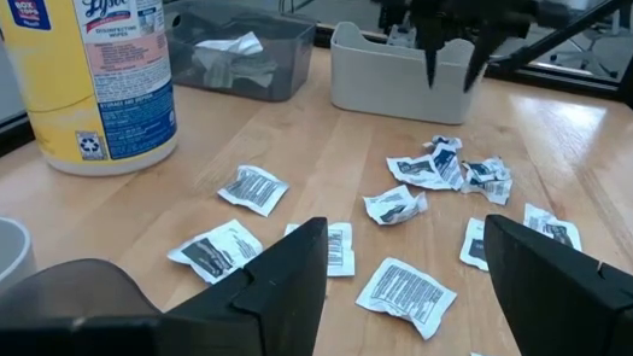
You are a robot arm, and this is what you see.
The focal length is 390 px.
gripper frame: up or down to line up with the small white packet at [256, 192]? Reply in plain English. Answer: In gripper coordinates, the vertical direction toward the small white packet at [256, 192] is down.
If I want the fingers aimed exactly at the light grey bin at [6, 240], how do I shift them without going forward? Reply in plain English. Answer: Needs 6.5 inches to the left and 1.3 inches down to point at the light grey bin at [6, 240].
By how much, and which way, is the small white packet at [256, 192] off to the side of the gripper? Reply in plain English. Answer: 4.1 inches to the left, more or less.
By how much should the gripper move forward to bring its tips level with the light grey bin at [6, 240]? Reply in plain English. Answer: 1.9 inches forward.
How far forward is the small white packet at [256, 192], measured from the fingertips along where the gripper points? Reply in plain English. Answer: 7.9 inches forward.
